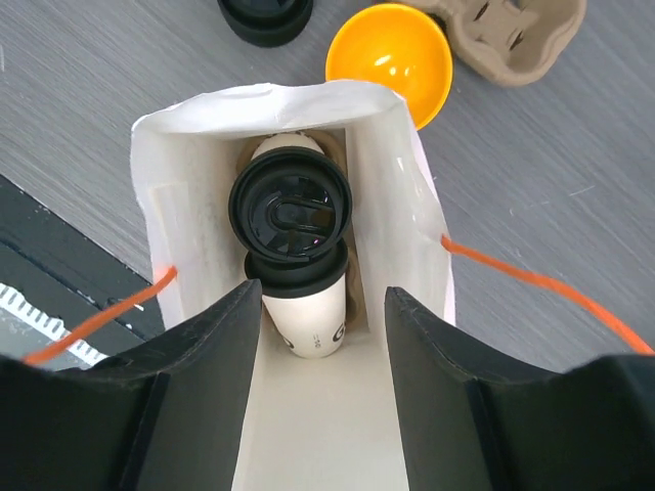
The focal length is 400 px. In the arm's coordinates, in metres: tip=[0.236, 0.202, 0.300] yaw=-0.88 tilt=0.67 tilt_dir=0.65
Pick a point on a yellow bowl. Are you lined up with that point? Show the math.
Yellow bowl: at (390, 45)
Going straight down, the gripper lands at: (319, 229)
Gap right in the image ≈ 0.066 m
Gap up in the image ≈ 0.153 m
Image right, in the arm's axes = (cos(yaw), sin(yaw)) = (cos(-0.88), sin(-0.88)) = (0.637, -0.771)
Image up, in the arm's axes = (-sin(yaw), cos(yaw)) = (0.771, 0.637)
Move = gap right × image right + gap up × image up = 0.066 × (0.637, -0.771) + 0.153 × (0.771, 0.637) = (0.160, 0.047) m
New position = tip + move = (0.236, 0.202) + (0.160, 0.047) = (0.396, 0.249) m
Distance to move = √(0.160² + 0.047²) = 0.167 m
Lined up (within 0.02 m)? 0.167 ≥ 0.02, so no
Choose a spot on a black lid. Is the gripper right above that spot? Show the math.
Black lid: at (264, 23)
Going straight down, the gripper lands at: (319, 229)
Gap right in the image ≈ -0.049 m
Gap up in the image ≈ 0.169 m
Image right, in the arm's axes = (cos(yaw), sin(yaw)) = (cos(-0.88), sin(-0.88)) = (0.637, -0.771)
Image up, in the arm's axes = (-sin(yaw), cos(yaw)) = (0.771, 0.637)
Move = gap right × image right + gap up × image up = -0.049 × (0.637, -0.771) + 0.169 × (0.771, 0.637) = (0.099, 0.145) m
New position = tip + move = (0.236, 0.202) + (0.099, 0.145) = (0.335, 0.347) m
Distance to move = √(0.099² + 0.145²) = 0.176 m
Lined up (within 0.02 m)? 0.176 ≥ 0.02, so no
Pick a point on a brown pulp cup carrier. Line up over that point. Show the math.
Brown pulp cup carrier: at (510, 40)
Going straight down, the gripper lands at: (319, 229)
Gap right in the image ≈ 0.185 m
Gap up in the image ≈ 0.165 m
Image right, in the arm's axes = (cos(yaw), sin(yaw)) = (cos(-0.88), sin(-0.88)) = (0.637, -0.771)
Image up, in the arm's axes = (-sin(yaw), cos(yaw)) = (0.771, 0.637)
Move = gap right × image right + gap up × image up = 0.185 × (0.637, -0.771) + 0.165 × (0.771, 0.637) = (0.245, -0.038) m
New position = tip + move = (0.236, 0.202) + (0.245, -0.038) = (0.481, 0.164) m
Distance to move = √(0.245² + (-0.038)²) = 0.248 m
Already lined up (within 0.02 m)? 0.248 ≥ 0.02, so no
